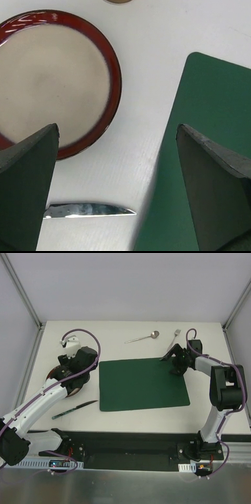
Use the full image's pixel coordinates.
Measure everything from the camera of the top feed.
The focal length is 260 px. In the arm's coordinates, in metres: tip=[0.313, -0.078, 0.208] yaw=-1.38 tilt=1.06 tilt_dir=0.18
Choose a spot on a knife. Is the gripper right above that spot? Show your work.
Knife: pixel (89, 209)
Going straight down, the gripper lands at: (115, 138)
Offset right in the image ≈ -0.033 m
Offset up in the image ≈ -0.091 m
Image right, in the arm's axes = (cos(yaw), sin(yaw)) = (cos(-1.38), sin(-1.38)) = (0.190, -0.982)
Image up, in the arm's axes = (-sin(yaw), cos(yaw)) = (0.982, 0.190)
Move = offset right × image right + offset up × image up = -0.033 × (0.190, -0.982) + (-0.091) × (0.982, 0.190) = (-0.096, 0.015) m
New position = tip + move = (0.313, -0.078) + (-0.096, 0.015) = (0.217, -0.063) m
Length of the move = √((-0.096)² + 0.015²) = 0.097 m
Lined up (within 0.02 m)? 0.097 ≥ 0.02, so no
